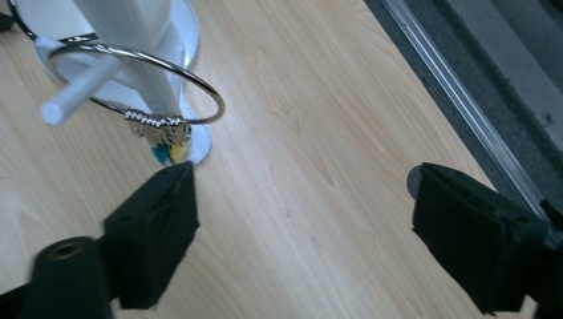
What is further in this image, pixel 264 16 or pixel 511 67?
pixel 511 67

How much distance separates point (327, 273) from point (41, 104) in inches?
13.58

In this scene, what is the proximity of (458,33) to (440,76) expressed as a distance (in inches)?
9.02

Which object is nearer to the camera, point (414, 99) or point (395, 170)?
point (395, 170)

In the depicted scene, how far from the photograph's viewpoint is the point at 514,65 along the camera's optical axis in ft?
3.899

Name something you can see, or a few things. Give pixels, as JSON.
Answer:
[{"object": "metal ring", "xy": [144, 80]}]

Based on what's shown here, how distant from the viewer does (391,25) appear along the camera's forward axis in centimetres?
112.2

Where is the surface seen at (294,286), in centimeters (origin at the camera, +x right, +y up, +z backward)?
(1.4, -13.3, -30.2)

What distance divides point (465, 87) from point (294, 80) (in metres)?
1.054

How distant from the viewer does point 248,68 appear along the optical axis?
343 mm

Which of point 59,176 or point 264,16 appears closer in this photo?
point 59,176

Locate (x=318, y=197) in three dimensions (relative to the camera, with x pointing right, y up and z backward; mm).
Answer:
(42, -43, -326)

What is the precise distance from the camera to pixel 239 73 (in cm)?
33.9

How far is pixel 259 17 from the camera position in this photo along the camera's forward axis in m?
0.361

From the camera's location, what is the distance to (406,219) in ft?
1.120

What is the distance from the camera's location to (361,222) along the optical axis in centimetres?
33.0

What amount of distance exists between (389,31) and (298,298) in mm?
1115

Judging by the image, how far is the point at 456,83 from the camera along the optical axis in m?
1.114
